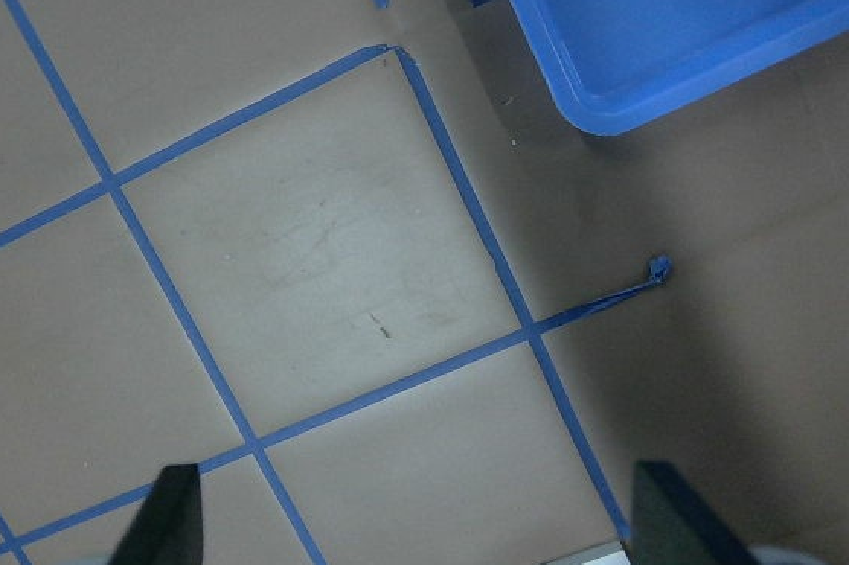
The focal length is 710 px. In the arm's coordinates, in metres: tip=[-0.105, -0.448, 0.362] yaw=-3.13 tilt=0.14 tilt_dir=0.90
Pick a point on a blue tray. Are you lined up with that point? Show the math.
Blue tray: at (651, 0)
Going straight down, the gripper lands at: (425, 189)
Error right in the image ≈ 0.154 m
Error up in the image ≈ 0.131 m
Image right, in the arm's axes = (cos(yaw), sin(yaw)) = (cos(-3.13), sin(-3.13)) = (-1.000, -0.012)
Image up, in the arm's axes = (-sin(yaw), cos(yaw)) = (0.012, -1.000)
Move = error right × image right + error up × image up = 0.154 × (-1.000, -0.012) + 0.131 × (0.012, -1.000) = (-0.152, -0.133) m
Goal = tip + move = (-0.105, -0.448) + (-0.152, -0.133) = (-0.257, -0.581) m
Distance to move = √((-0.152)² + (-0.133)²) = 0.202 m
Lined up (within 0.02 m)? 0.202 ≥ 0.02, so no
